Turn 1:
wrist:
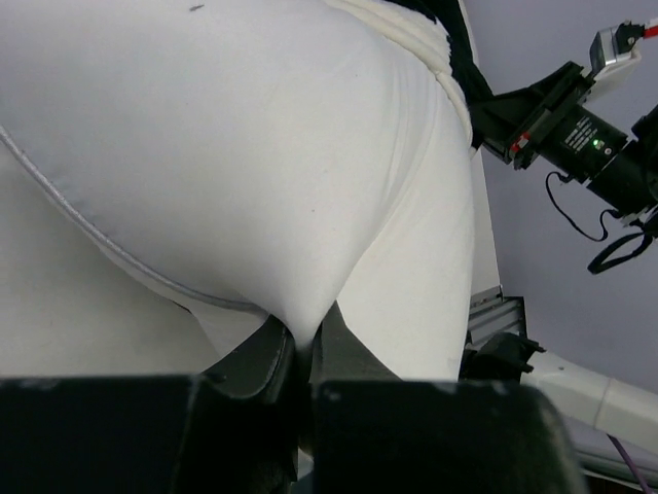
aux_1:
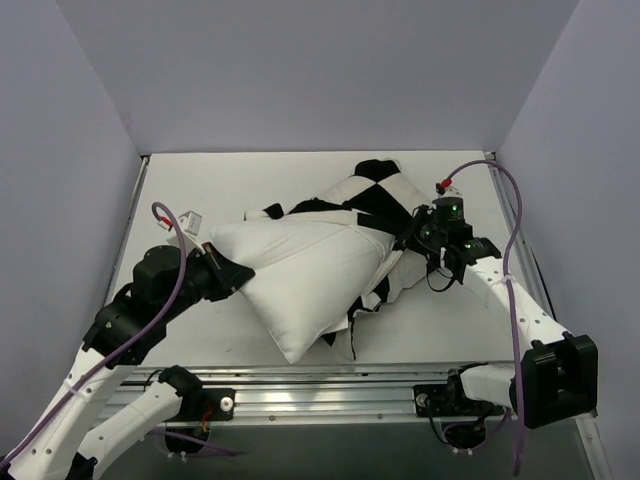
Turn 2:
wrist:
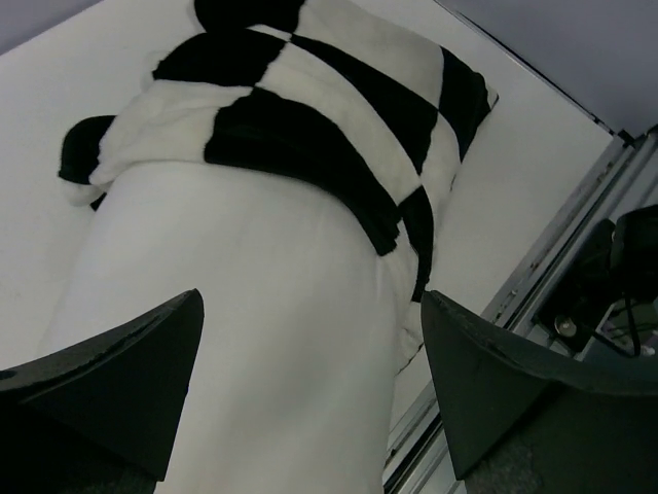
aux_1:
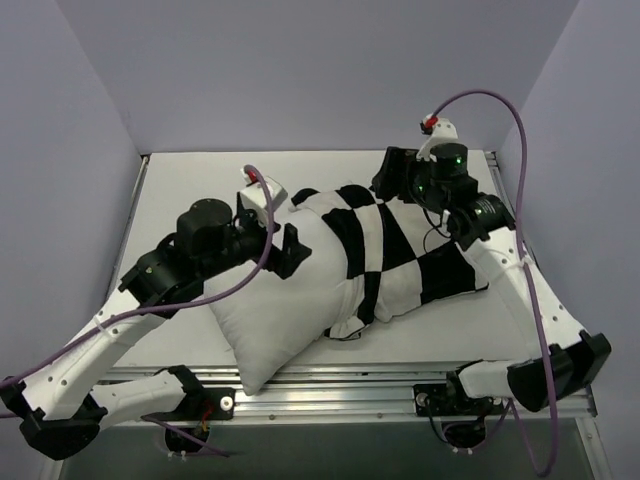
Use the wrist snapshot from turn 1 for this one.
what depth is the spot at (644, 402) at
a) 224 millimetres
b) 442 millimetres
b)
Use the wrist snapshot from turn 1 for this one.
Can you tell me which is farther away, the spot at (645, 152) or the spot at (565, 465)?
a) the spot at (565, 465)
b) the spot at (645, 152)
b)
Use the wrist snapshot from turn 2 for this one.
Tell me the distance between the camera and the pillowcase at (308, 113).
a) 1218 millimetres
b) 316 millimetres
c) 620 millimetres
b)
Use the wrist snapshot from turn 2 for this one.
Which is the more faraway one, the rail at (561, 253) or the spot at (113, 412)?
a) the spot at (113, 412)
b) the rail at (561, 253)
b)
